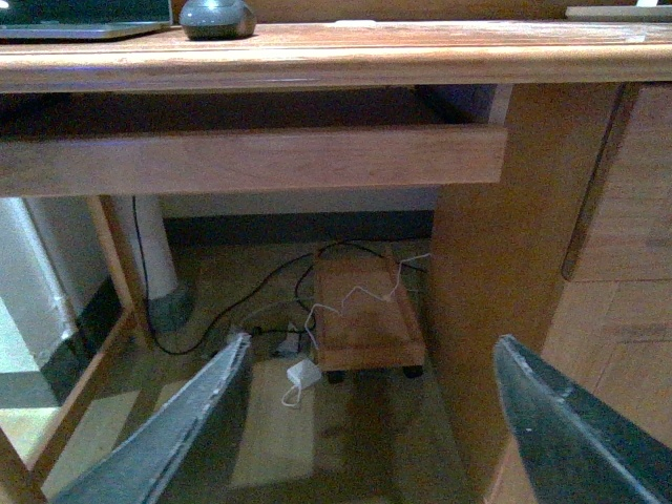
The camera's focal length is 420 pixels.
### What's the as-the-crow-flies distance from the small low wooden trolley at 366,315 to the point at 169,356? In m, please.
0.554

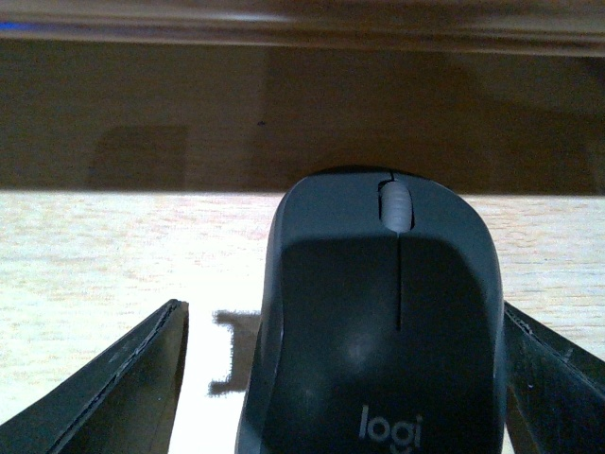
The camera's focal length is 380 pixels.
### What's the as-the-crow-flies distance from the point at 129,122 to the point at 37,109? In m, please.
0.031

